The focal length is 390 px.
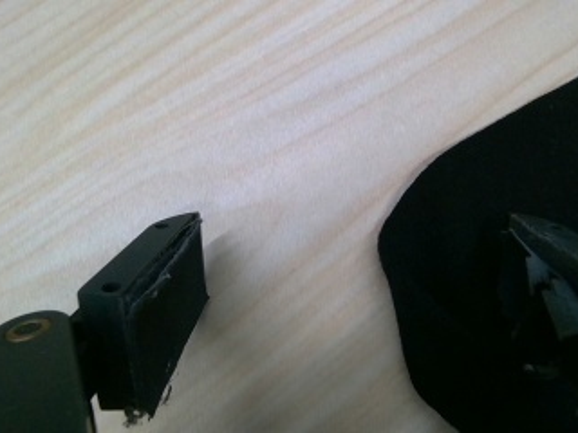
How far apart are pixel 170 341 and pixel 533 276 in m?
0.07

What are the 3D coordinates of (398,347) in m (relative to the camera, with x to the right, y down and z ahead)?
(0.027, 0.033, 0.096)

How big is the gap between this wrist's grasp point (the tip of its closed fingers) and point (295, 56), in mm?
59

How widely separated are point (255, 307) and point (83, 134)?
0.07 meters

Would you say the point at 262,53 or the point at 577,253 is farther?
the point at 262,53

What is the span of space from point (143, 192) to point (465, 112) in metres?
0.10

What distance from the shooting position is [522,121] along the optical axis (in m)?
0.11

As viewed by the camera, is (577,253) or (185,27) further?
(185,27)

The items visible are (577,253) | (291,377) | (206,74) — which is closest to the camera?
(577,253)

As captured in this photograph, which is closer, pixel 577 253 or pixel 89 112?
pixel 577 253

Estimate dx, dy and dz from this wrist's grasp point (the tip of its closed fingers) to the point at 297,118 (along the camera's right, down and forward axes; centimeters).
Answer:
(-1.5, -3.6, 0.3)

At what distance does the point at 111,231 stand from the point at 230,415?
0.06 metres

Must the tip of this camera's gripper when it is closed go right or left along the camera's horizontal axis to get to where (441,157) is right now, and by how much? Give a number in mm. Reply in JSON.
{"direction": "right", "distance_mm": 26}

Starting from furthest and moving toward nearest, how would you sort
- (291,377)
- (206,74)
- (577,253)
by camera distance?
(206,74)
(291,377)
(577,253)

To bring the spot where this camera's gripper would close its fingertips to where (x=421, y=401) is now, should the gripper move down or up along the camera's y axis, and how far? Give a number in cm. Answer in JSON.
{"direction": "down", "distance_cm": 3.4}

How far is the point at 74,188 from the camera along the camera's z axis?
0.379ft

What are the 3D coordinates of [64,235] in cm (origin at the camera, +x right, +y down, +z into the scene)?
(-6.2, 0.5, 11.3)

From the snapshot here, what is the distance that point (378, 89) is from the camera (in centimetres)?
11.6

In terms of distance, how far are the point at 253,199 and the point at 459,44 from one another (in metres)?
0.08

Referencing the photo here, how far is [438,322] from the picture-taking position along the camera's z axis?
0.276 ft

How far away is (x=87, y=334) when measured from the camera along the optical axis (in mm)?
65

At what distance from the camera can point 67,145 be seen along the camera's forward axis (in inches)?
4.68

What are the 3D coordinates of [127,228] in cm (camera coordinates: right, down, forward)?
(-4.4, 0.3, 11.2)

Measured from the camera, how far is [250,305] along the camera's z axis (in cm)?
10.4

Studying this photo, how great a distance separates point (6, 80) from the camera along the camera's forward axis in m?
0.13

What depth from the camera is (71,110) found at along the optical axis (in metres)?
0.12

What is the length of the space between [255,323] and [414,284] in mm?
42
